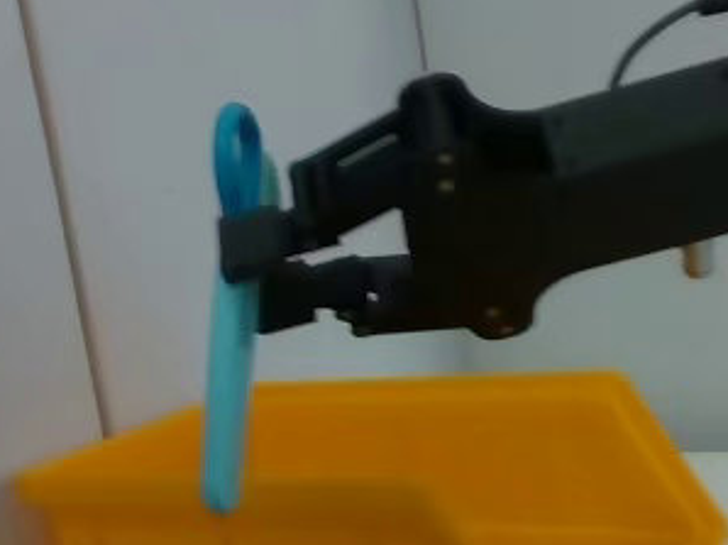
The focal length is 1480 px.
Q1. Ranking point 13,81 and point 499,216 by distance from the camera, which comes out farther?
A1. point 13,81

Q2. So how far is the scissors @ 233,318 from point 631,218?
A2. 11.7 cm

Q3. what depth is the scissors @ 233,318 at
A3. 42.6 cm

